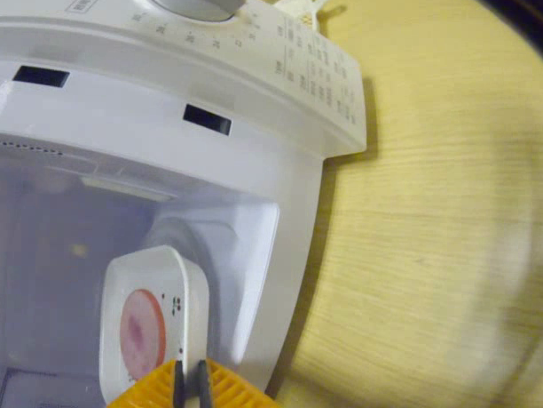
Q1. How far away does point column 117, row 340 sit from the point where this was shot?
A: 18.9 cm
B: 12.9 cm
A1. A

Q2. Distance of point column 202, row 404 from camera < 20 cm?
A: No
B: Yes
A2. B

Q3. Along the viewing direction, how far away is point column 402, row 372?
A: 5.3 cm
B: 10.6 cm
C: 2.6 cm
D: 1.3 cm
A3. B

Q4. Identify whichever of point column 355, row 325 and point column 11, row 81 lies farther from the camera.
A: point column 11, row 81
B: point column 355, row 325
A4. B

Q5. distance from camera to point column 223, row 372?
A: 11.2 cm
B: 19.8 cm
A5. A

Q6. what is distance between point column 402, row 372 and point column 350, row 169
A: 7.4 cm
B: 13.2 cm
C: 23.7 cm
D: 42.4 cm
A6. B

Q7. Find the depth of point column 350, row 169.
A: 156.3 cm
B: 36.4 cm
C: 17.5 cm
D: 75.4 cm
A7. C

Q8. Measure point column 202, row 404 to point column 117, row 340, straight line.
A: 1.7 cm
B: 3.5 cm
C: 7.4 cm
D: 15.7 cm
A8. D

